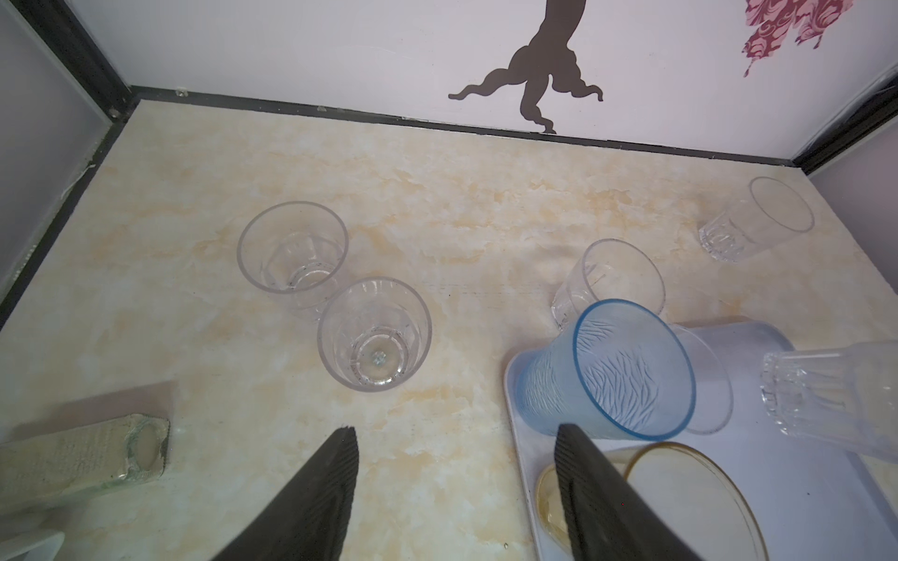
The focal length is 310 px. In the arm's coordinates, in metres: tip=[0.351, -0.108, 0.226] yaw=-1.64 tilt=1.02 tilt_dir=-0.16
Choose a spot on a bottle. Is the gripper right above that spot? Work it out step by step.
Bottle: pixel (82, 462)
Going straight down, the gripper lands at: (416, 462)
Error right in the picture ≈ -0.224 m
Error up in the picture ≈ 0.002 m
Picture right, in the arm's axes = (cos(yaw), sin(yaw)) = (cos(-1.64), sin(-1.64)) = (-0.069, -0.998)
Picture up, in the arm's axes = (-sin(yaw), cos(yaw)) = (0.998, -0.069)
Move = error right * picture right + error up * picture up = -0.224 * (-0.069, -0.998) + 0.002 * (0.998, -0.069) = (0.017, 0.223) m
New position = tip + move = (0.351, -0.108) + (0.017, 0.223) = (0.368, 0.115) m
Distance to move = sqrt(0.017^2 + 0.223^2) = 0.224 m
Lined up (within 0.02 m)? 0.224 >= 0.02, so no
